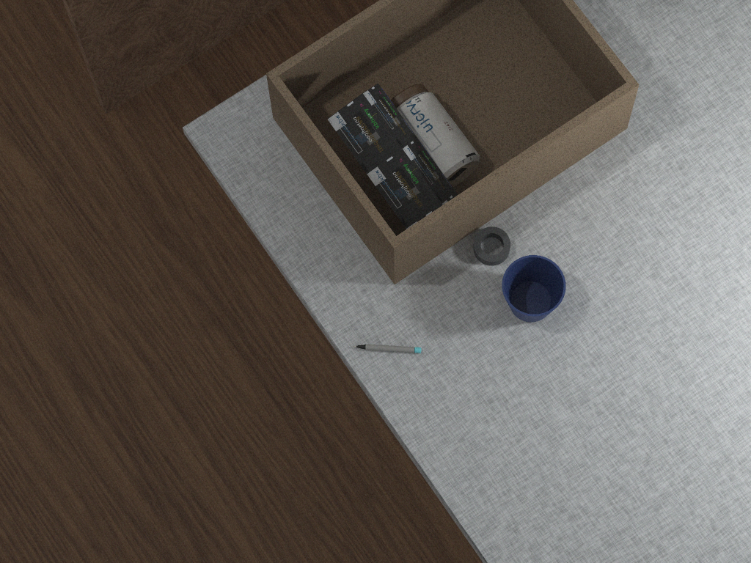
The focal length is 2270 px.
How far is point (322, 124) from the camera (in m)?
3.203
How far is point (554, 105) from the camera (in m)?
3.207
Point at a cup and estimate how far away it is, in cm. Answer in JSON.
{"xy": [533, 287], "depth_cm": 313.1}
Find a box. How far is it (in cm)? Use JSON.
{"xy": [392, 156], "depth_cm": 304.5}
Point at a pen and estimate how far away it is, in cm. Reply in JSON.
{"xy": [389, 348], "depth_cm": 310.5}
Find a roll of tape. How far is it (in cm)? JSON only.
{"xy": [491, 234], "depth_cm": 314.3}
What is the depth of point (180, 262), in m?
3.887
